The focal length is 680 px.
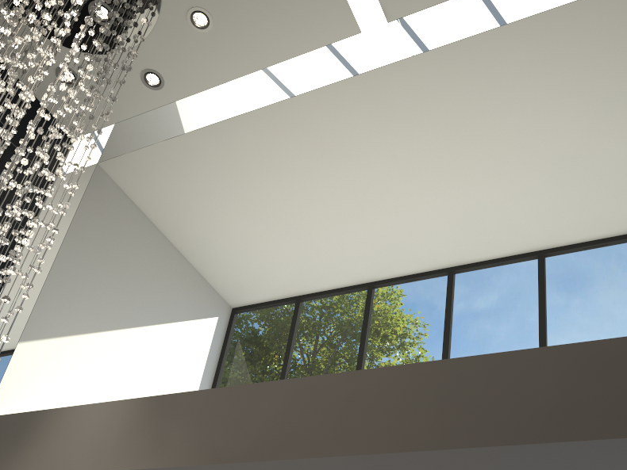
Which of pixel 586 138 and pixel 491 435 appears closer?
pixel 491 435

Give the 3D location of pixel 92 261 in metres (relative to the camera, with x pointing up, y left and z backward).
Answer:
(-0.25, 1.97, -6.20)

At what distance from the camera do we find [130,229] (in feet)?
22.2

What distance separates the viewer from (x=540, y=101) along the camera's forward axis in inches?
211

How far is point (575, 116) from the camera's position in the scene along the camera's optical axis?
17.7 ft

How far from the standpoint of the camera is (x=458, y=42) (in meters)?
5.13

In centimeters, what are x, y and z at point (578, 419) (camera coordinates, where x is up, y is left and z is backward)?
(-78, -114, -283)

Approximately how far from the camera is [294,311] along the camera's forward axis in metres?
7.48

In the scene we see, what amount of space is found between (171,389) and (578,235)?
4.13m

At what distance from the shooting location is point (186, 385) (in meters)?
6.92

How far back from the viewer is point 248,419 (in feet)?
12.1

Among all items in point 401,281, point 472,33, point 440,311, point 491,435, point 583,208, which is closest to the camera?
point 491,435

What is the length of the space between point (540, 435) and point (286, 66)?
3573 mm

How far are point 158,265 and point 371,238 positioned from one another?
7.06ft

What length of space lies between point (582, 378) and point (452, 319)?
11.5ft

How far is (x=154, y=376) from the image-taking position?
21.5 ft

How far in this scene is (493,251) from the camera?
6611 mm

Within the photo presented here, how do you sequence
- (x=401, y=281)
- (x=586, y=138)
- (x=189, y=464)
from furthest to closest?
(x=401, y=281), (x=586, y=138), (x=189, y=464)

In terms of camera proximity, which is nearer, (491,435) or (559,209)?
(491,435)

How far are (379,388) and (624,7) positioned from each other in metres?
3.07

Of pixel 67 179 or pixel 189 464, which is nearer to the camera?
pixel 189 464

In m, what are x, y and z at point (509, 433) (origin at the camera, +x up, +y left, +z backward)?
(-0.87, -0.87, -2.93)

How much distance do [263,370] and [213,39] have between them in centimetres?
330
